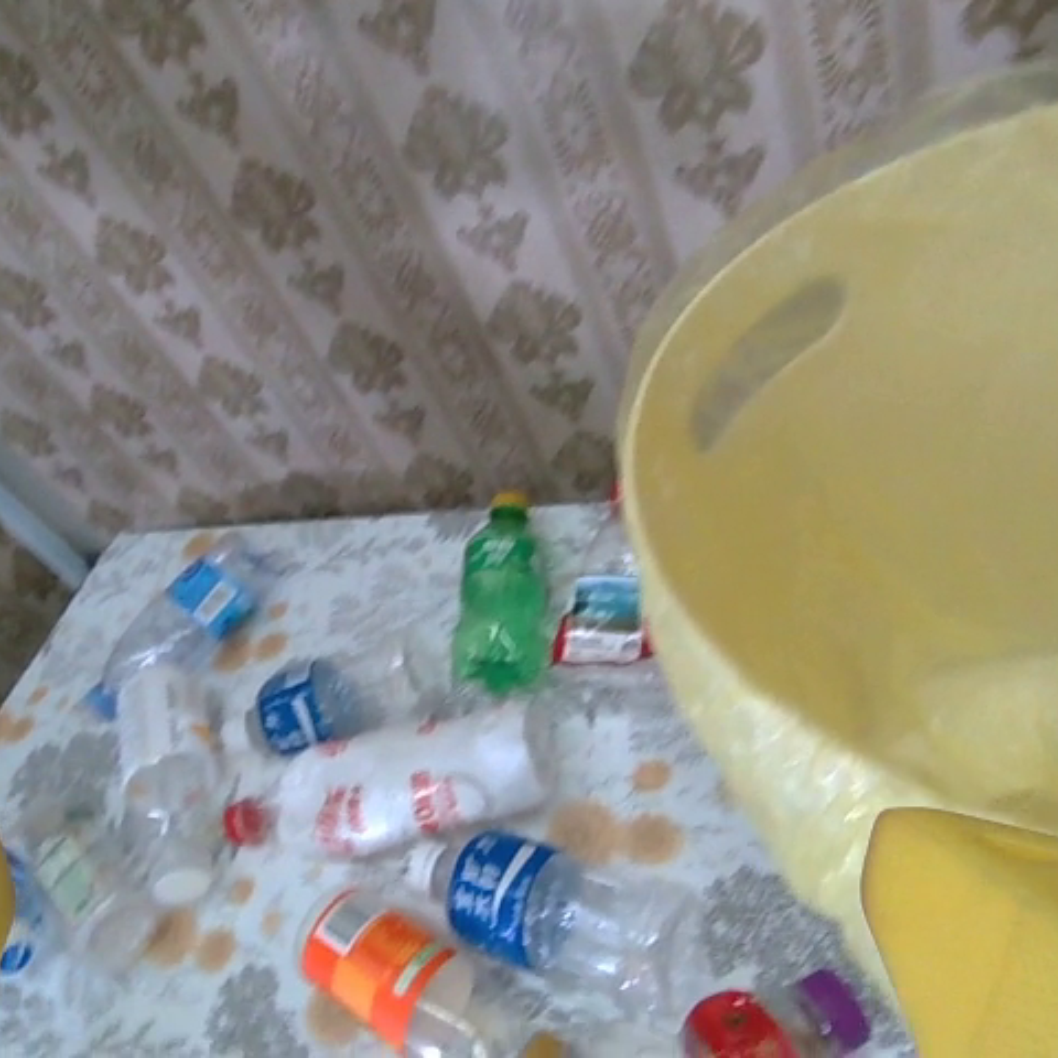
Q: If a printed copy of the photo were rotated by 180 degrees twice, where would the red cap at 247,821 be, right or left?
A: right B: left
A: B: left
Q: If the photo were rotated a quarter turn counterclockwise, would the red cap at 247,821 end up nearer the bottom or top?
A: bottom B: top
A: A: bottom
